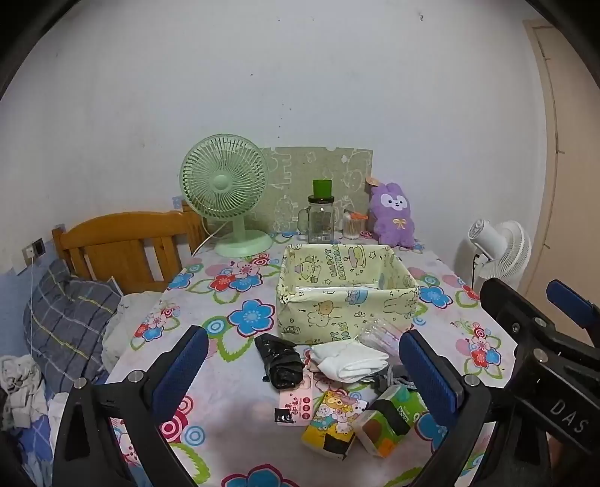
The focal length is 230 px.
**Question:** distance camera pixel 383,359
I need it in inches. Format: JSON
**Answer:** {"value_in": 9.5}

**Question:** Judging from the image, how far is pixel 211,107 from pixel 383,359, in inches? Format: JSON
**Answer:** {"value_in": 31.1}

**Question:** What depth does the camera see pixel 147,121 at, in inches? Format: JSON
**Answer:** {"value_in": 21.9}

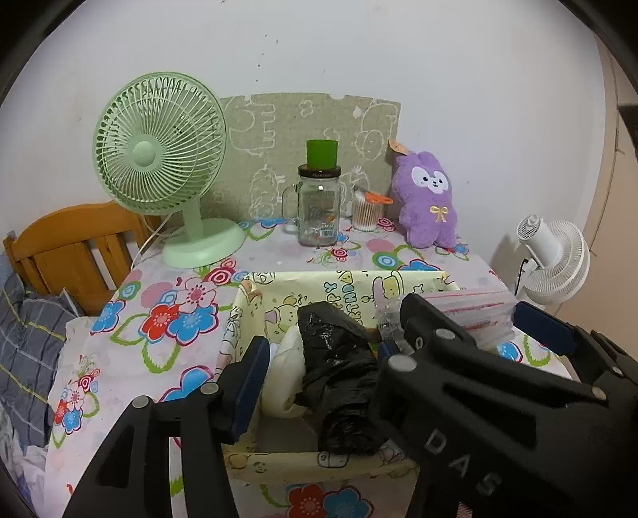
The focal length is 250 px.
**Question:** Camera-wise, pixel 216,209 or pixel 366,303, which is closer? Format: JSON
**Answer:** {"value": "pixel 366,303"}

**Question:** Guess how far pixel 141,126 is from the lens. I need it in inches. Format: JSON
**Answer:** {"value_in": 7.8}

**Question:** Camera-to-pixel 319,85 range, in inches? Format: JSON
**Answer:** {"value_in": 14.9}

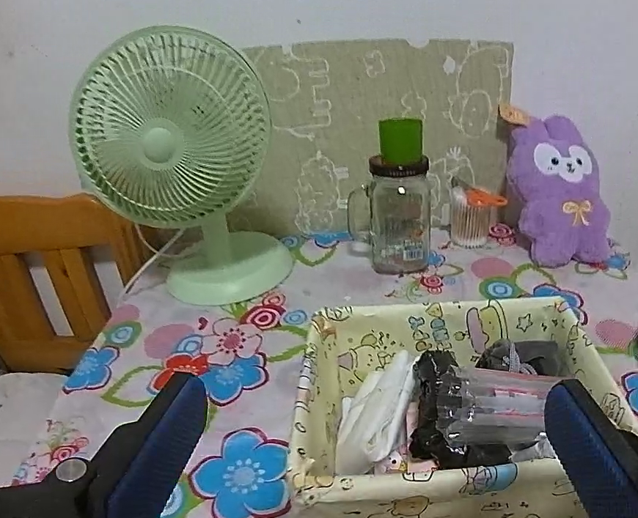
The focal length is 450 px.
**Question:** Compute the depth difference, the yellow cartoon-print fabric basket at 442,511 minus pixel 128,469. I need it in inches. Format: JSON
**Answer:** {"value_in": 5.0}

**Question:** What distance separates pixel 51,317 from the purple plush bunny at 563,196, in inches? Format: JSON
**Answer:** {"value_in": 36.0}

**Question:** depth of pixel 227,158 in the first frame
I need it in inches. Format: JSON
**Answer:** {"value_in": 18.0}

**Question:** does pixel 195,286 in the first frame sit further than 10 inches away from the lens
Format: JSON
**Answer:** {"value": true}

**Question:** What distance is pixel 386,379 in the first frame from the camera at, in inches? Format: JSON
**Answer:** {"value_in": 9.2}

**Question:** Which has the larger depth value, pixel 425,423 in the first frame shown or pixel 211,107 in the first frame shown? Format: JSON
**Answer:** {"value": "pixel 211,107 in the first frame shown"}

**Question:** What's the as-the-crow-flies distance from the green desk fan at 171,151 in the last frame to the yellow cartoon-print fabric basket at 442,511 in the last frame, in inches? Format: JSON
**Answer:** {"value_in": 14.5}

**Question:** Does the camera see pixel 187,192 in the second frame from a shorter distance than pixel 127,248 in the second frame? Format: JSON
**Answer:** {"value": true}

